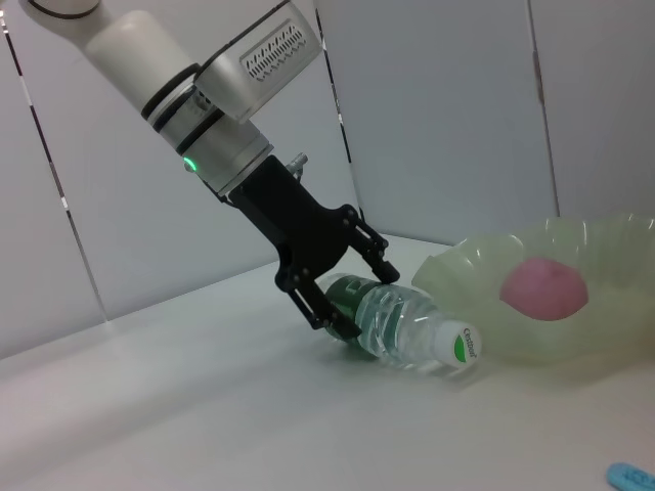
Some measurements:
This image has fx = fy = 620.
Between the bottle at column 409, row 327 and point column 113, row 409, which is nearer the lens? Closer: the bottle at column 409, row 327
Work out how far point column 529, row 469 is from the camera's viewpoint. That's 34.1 centimeters.
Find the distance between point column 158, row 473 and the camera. I'd estimate 42.4 centimeters.
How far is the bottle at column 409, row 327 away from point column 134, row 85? Close to 25.6 centimeters.
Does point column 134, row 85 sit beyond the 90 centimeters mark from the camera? no
